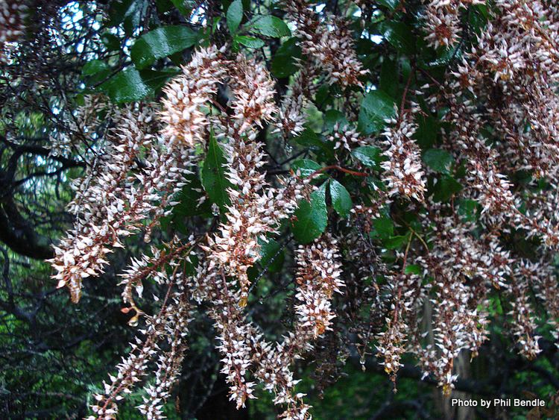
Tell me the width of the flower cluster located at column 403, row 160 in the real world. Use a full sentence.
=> Side to side, the width of the flower cluster located at column 403, row 160 is about 1.3 in.
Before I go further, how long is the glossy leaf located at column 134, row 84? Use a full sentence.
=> The overall length of the glossy leaf located at column 134, row 84 works out to 2.5 in.
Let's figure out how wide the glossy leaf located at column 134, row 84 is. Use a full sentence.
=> From the image, the width of the glossy leaf located at column 134, row 84 is estimated at 1.1 in.
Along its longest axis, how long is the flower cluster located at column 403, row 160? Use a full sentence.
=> The overall length of the flower cluster located at column 403, row 160 works out to 2.5 in.
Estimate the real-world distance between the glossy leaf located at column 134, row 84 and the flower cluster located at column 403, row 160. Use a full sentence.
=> The glossy leaf located at column 134, row 84 and the flower cluster located at column 403, row 160 sit about 9.1 in from each other.
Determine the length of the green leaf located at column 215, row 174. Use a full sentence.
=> The estimated length of the green leaf located at column 215, row 174 is 2.4 in.
